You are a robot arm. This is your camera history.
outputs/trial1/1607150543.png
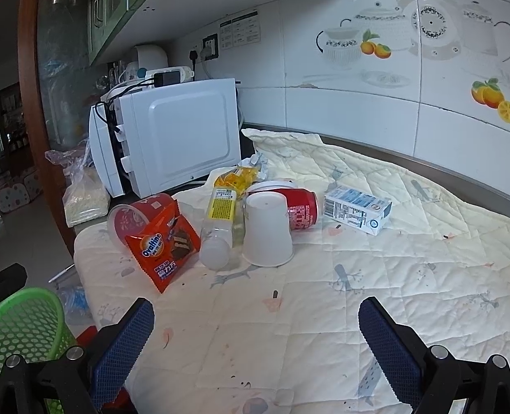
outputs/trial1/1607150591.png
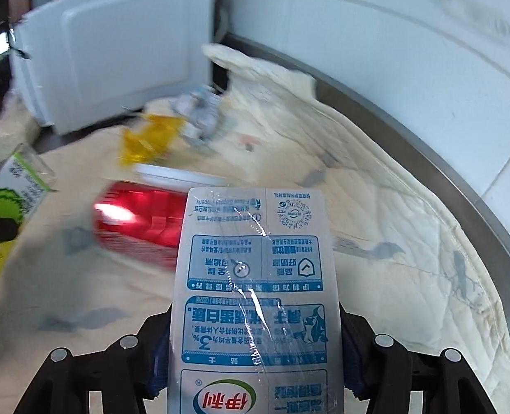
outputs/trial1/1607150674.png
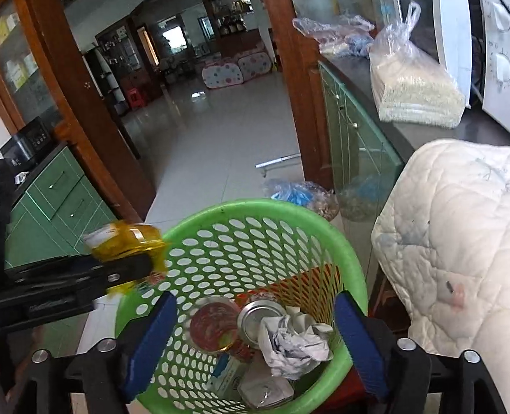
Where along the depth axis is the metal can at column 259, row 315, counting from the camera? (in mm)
274
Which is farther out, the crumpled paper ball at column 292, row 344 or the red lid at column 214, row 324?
red lid
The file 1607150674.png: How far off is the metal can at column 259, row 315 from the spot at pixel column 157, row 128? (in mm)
3234
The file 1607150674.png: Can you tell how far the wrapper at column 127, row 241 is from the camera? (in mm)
156
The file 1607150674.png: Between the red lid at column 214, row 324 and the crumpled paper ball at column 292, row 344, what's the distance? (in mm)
178
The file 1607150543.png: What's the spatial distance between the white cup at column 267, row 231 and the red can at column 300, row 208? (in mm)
82
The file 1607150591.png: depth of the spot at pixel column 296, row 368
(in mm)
74
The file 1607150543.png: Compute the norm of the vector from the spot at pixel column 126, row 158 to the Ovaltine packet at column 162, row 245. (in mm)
309
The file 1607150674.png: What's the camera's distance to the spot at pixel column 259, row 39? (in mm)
3723
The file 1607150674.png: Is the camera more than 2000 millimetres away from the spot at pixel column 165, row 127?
Yes
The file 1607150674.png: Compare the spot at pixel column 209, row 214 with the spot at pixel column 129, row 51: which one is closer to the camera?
spot at pixel column 209, row 214
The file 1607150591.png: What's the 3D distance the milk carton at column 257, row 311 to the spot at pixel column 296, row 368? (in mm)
26
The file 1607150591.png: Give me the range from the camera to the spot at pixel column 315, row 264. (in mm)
97
